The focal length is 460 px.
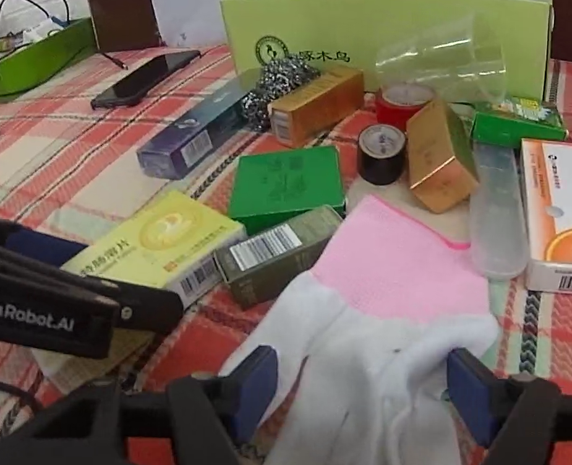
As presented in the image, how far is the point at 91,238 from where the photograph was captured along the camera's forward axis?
0.911 feet

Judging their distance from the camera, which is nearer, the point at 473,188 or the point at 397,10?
the point at 473,188

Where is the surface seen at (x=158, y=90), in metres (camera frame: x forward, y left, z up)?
(0.466, 0.140, 0.151)

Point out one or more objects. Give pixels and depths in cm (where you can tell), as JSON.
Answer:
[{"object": "clear cup", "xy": [440, 57]}, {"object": "green tray", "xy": [20, 60], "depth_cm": 60.3}]

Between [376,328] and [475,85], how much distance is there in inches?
8.09

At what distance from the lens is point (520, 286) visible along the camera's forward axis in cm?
19.0

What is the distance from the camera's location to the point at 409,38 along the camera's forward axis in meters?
0.289

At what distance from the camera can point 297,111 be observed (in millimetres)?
302

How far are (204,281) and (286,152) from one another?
0.099 meters

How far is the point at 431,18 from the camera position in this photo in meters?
0.294

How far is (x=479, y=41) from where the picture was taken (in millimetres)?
285

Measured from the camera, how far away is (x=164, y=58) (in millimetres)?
541

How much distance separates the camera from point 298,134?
31.1 cm

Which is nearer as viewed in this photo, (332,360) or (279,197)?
(332,360)

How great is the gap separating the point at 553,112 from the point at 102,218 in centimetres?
31.1

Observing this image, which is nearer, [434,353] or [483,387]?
[483,387]

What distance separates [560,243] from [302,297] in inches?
4.66

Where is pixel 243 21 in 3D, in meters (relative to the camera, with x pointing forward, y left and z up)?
(0.375, 0.043, 0.184)
